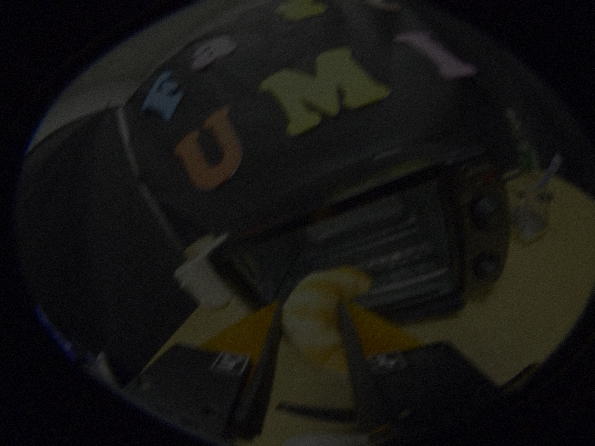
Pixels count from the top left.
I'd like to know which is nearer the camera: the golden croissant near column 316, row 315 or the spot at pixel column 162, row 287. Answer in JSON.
{"value": "golden croissant near column 316, row 315"}
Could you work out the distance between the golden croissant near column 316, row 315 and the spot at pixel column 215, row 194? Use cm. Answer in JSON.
{"value_cm": 71.1}
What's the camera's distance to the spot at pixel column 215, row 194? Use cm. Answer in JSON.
{"value_cm": 71.2}
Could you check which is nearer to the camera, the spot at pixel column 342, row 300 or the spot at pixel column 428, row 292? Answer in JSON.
{"value": "spot at pixel column 342, row 300"}
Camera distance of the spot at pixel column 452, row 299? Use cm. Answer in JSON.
{"value_cm": 16.7}
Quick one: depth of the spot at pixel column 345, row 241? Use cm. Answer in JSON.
{"value_cm": 40.2}
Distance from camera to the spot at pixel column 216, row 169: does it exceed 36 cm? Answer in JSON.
{"value": true}
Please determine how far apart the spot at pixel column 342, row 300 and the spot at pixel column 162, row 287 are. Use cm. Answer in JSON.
{"value_cm": 95.2}
